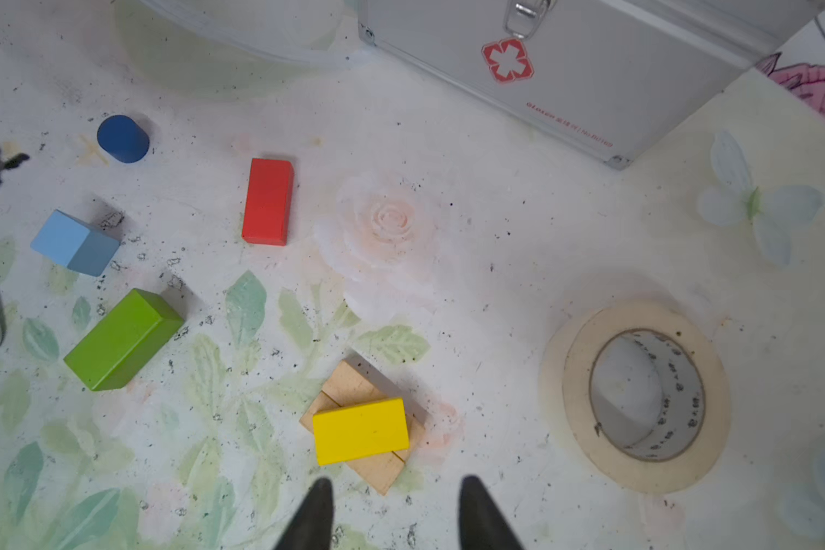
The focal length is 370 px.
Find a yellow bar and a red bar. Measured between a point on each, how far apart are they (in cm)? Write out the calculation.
Yellow bar: at (360, 431), depth: about 24.0 cm
Red bar: at (265, 223), depth: about 27.5 cm
Difference in the image plane: about 15.1 cm
Depth difference = 27.5 - 24.0 = 3.5 cm
Distance = sqrt(difference in the image plane^2 + depth difference^2) = sqrt(15.1^2 + 3.5^2) = 15.5 cm
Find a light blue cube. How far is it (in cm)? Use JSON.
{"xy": [72, 242], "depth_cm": 25.1}
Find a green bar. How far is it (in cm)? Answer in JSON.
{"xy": [138, 326], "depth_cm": 24.4}
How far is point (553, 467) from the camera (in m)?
0.270
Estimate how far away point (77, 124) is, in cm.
29.7
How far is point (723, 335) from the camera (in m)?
0.293
